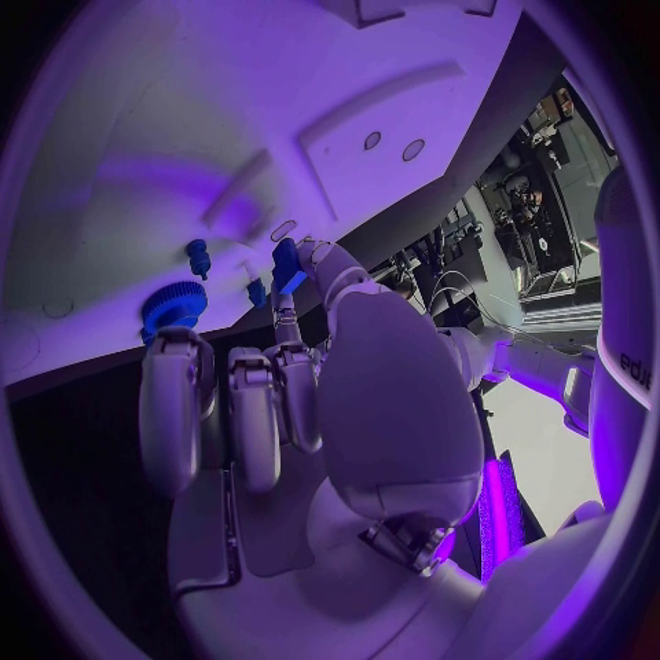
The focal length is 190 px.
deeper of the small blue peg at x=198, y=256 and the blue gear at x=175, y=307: blue gear
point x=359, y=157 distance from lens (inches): 4.0
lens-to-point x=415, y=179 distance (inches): 6.6
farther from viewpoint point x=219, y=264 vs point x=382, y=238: point x=382, y=238
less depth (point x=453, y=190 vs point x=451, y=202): point x=453, y=190
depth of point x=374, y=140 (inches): 3.7
